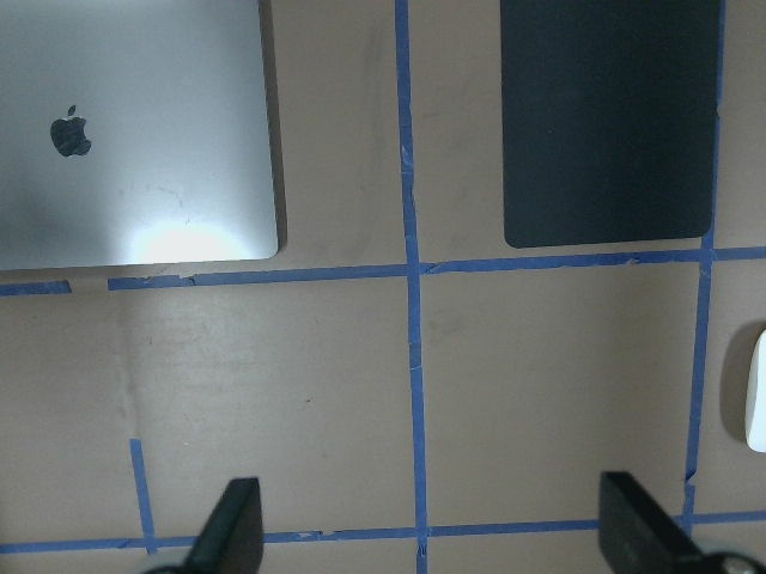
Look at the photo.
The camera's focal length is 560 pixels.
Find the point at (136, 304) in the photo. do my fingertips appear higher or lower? lower
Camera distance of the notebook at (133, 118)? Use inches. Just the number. 16.6
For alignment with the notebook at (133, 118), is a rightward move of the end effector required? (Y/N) N
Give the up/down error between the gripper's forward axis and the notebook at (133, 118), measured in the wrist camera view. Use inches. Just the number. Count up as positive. 6.1
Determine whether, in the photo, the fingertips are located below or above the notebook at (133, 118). below
